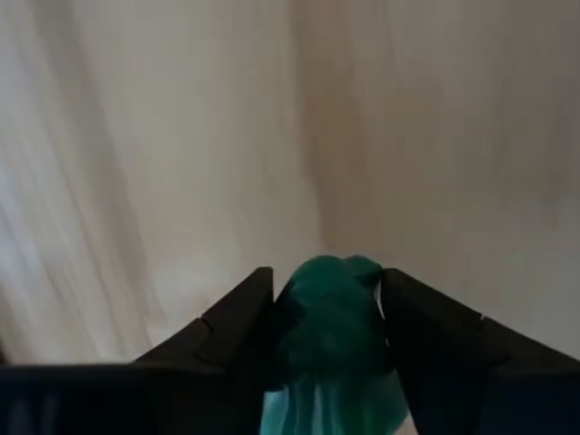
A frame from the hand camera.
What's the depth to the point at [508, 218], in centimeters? 12.7
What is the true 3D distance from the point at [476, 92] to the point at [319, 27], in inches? 2.2
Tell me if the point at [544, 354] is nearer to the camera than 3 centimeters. no
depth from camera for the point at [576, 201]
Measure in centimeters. 11.6
